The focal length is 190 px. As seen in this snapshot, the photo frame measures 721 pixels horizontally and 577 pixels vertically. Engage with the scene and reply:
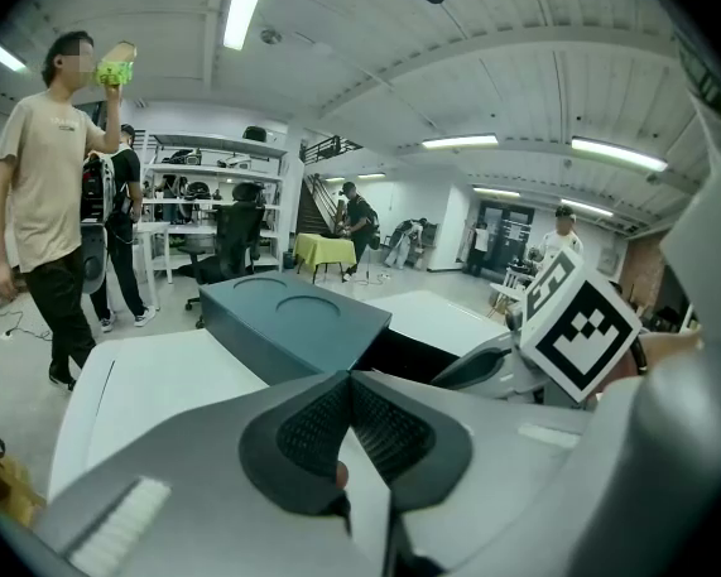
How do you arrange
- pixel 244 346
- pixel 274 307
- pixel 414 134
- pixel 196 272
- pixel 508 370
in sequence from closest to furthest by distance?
pixel 508 370, pixel 244 346, pixel 274 307, pixel 196 272, pixel 414 134

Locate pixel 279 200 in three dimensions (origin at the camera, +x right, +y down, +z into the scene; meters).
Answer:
(-1.293, -1.422, 2.734)

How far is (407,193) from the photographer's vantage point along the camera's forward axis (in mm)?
4950

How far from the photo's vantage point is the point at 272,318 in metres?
0.201

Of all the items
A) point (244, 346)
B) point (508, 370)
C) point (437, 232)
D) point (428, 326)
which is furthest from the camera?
point (437, 232)

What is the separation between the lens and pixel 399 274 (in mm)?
4146

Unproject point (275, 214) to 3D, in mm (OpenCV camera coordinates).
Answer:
(-1398, -1235, 2856)

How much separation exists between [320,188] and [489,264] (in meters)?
6.200

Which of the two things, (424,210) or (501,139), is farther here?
(424,210)

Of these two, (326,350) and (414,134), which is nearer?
(326,350)

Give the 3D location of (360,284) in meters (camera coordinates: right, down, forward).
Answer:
(-0.001, -0.062, 3.097)

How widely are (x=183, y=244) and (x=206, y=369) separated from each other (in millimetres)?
3394

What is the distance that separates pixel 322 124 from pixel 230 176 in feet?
6.193

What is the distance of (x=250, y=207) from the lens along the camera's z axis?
1.223 metres

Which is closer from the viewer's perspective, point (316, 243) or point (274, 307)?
point (274, 307)

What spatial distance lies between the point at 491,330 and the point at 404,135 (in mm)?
4254

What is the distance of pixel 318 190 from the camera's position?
19.910 feet

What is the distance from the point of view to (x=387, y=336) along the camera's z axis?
0.873 feet

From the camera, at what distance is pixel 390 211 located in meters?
5.345

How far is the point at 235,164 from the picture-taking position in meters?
1.932

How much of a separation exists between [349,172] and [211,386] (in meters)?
6.618

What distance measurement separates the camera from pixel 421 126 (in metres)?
2.713

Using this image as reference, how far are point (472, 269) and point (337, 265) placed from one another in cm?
437.7
